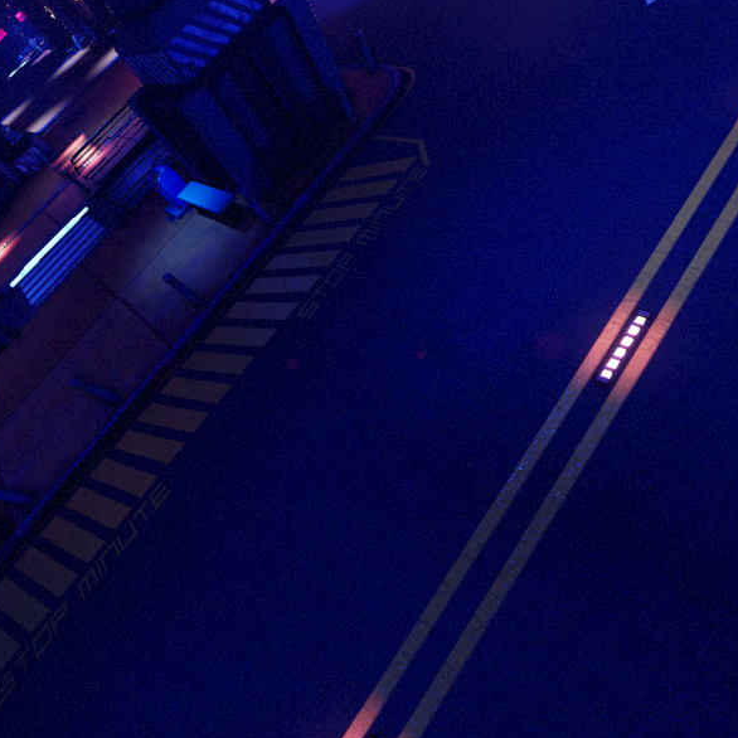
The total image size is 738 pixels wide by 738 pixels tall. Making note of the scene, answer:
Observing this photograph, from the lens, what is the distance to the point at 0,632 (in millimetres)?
7725

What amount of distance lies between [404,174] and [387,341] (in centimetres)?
445

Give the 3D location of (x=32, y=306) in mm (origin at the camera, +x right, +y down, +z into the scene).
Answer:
(-12079, -2262, 14311)

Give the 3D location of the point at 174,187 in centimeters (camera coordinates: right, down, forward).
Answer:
(-581, -545, 1185)

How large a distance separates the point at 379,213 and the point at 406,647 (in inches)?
308

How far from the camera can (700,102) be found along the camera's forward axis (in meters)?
6.73

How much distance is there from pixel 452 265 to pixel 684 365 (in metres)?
3.79

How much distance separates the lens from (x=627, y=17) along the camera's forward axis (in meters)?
8.46

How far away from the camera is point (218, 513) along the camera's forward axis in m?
6.93

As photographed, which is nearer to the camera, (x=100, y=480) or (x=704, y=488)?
(x=704, y=488)

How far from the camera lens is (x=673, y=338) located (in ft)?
17.3

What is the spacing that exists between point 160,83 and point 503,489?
11937mm

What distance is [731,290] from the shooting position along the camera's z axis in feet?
17.2

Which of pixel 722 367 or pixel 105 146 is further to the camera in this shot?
pixel 105 146

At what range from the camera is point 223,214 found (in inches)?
408

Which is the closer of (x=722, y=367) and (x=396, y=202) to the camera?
(x=722, y=367)

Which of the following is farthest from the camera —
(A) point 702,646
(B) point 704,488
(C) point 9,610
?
(C) point 9,610

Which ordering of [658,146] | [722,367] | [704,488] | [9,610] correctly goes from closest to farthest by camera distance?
[704,488], [722,367], [658,146], [9,610]

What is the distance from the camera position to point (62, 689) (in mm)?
6613

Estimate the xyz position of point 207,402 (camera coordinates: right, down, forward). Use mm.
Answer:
(-3337, 671, 8304)

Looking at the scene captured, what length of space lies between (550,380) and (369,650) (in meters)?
4.21

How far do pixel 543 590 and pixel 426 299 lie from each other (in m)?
4.65

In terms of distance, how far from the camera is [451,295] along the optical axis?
7024mm
